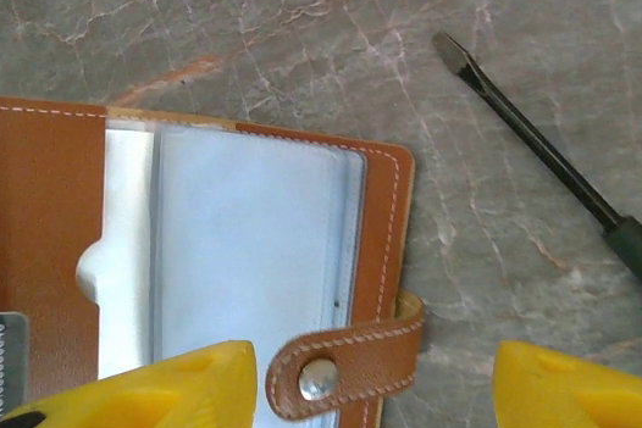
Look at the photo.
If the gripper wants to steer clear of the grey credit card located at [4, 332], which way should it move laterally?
Right
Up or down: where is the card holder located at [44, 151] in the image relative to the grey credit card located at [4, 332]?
Up
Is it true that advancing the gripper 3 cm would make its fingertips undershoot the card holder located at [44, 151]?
Yes
